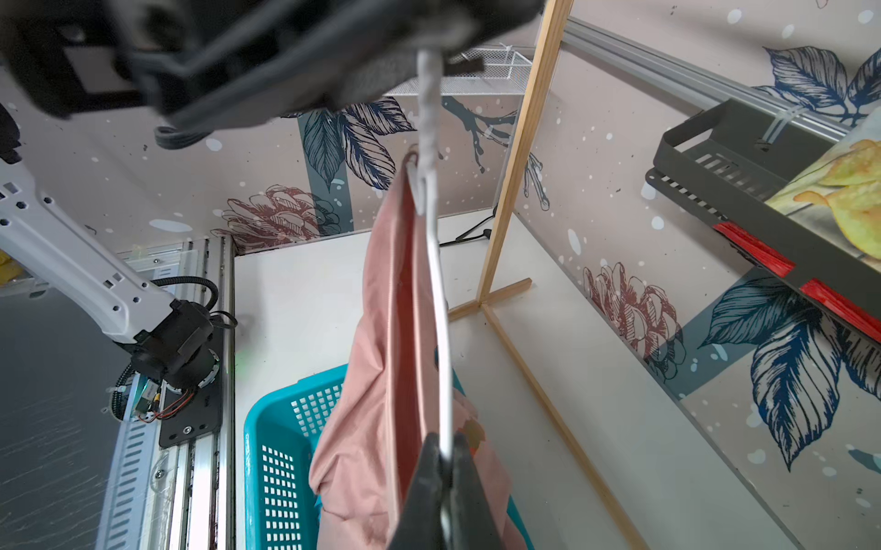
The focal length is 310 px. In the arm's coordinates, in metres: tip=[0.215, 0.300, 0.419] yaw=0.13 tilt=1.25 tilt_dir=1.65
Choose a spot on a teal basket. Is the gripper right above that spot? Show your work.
Teal basket: pixel (286, 420)
Where the gripper would land: (443, 447)
Gap right in the image ~ -0.157 m
Gap up in the image ~ 0.124 m
Image right, in the arm's axes = (cos(yaw), sin(yaw)) = (cos(0.13), sin(0.13)) = (0.992, 0.130)
Image up, in the arm's axes = (-sin(yaw), cos(yaw)) = (-0.130, 0.992)
Move = gap right * image right + gap up * image up = -0.157 * (0.992, 0.130) + 0.124 * (-0.130, 0.992) = (-0.172, 0.103) m
Goal = tip + move = (0.215, 0.300) + (-0.172, 0.103) = (0.043, 0.403) m
Distance to move = sqrt((-0.172)**2 + 0.103**2) = 0.200 m
Lined up (within 0.02 m)? 0.200 >= 0.02, so no
